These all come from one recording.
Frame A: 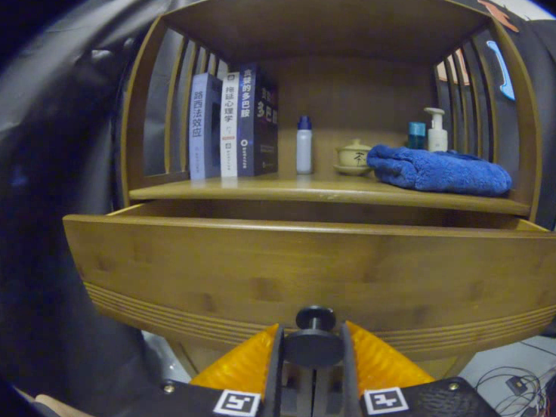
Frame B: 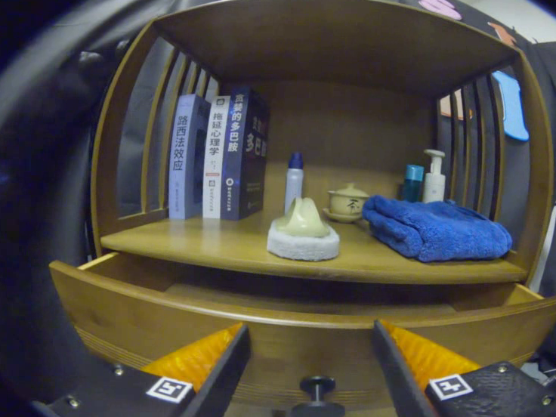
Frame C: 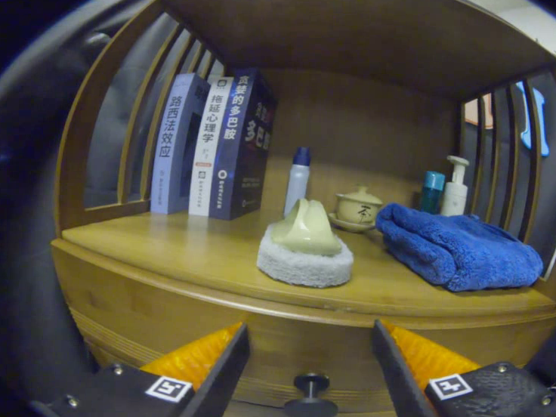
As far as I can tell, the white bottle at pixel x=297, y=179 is forty centimetres from the camera.
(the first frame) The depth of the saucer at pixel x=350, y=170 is forty-eight centimetres.
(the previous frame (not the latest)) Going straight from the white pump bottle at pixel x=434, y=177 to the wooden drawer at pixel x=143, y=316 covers fifty-four centimetres.
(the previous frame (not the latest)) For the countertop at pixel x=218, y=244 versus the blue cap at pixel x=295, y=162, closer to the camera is the countertop.
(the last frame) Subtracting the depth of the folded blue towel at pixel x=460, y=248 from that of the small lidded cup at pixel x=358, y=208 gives twenty-one centimetres.
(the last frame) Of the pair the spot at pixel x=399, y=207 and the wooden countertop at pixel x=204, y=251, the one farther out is the spot at pixel x=399, y=207.
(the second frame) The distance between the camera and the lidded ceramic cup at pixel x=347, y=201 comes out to forty-four centimetres.
